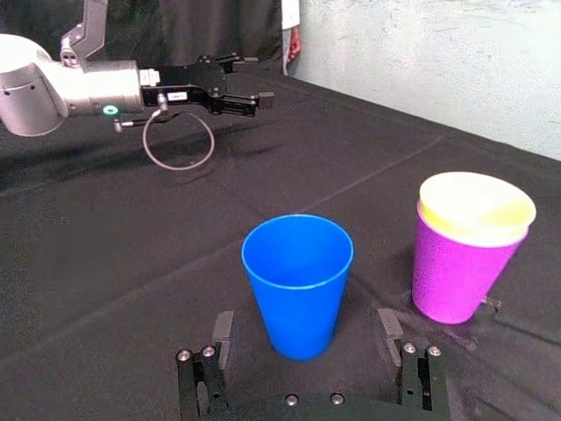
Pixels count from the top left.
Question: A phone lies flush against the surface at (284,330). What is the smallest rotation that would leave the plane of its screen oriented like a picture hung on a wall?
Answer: About 9 degrees

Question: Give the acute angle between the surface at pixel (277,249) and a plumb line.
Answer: About 5 degrees

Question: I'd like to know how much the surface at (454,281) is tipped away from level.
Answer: About 83 degrees

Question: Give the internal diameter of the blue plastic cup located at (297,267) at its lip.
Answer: About 0.061 m

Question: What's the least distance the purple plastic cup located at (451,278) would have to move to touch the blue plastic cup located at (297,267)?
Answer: About 0.047 m

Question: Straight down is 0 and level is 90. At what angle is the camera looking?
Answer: About 55 degrees

